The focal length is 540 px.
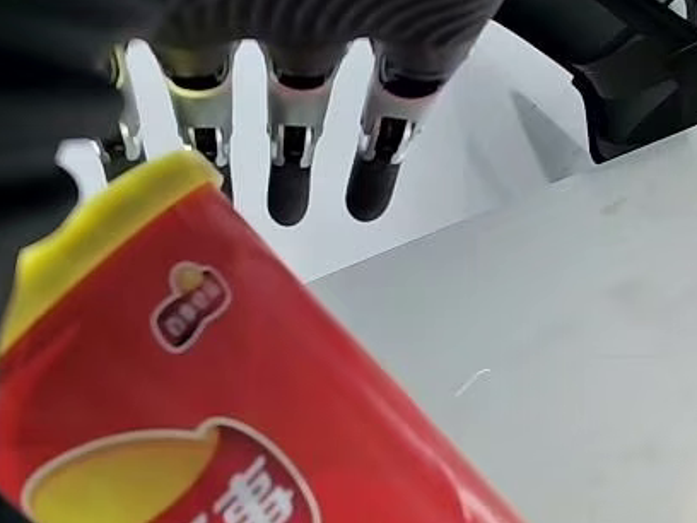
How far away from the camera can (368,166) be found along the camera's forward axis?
17.1cm

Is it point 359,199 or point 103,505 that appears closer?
point 103,505

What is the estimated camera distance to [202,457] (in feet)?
0.214

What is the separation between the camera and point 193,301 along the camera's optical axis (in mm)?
67

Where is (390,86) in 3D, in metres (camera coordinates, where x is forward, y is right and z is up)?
(0.128, 0.008, 0.039)

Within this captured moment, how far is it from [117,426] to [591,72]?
41.89 inches

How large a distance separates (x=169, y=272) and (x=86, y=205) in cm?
1.3

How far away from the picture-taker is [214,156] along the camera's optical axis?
163mm

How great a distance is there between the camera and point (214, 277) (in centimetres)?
6.9

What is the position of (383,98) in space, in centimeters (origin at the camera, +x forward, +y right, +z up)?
(13.6, 0.7, 3.8)

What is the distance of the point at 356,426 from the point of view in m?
0.074

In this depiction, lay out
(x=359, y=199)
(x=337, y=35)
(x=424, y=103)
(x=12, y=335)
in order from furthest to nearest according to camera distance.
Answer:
(x=359, y=199), (x=424, y=103), (x=337, y=35), (x=12, y=335)

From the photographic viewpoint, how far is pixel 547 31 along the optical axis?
0.938 metres

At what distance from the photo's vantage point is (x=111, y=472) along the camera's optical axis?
0.063m

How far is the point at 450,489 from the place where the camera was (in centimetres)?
7.8

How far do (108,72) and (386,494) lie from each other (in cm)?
6.3

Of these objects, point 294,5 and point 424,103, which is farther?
point 424,103

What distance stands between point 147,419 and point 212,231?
0.086 feet

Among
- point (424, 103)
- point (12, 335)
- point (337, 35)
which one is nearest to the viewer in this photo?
point (12, 335)

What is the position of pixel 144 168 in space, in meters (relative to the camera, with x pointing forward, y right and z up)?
(0.070, -0.027, 0.013)

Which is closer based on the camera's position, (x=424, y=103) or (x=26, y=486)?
(x=26, y=486)
